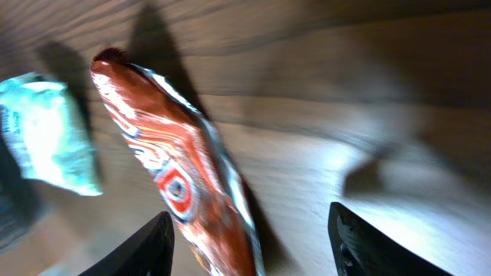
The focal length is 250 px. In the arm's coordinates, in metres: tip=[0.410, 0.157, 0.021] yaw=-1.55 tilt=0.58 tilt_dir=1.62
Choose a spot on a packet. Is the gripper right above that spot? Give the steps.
Packet: at (171, 136)
Spot straight below the gripper: (280, 185)
Gap right in the image ≈ -0.055 m
Gap up in the image ≈ 0.017 m
Image right, in the arm's axes = (cos(yaw), sin(yaw)) = (cos(-1.55), sin(-1.55)) = (0.021, -1.000)
Image up, in the arm's axes = (-sin(yaw), cos(yaw)) = (1.000, 0.021)
Move = gap right × image right + gap up × image up = -0.055 × (0.021, -1.000) + 0.017 × (1.000, 0.021) = (0.016, 0.055) m
New position = tip + move = (0.410, 0.157) + (0.016, 0.055) = (0.426, 0.212) m
Distance to move = √(0.016² + 0.055²) = 0.057 m
Lined up (within 0.02 m)? 0.057 ≥ 0.02, so no
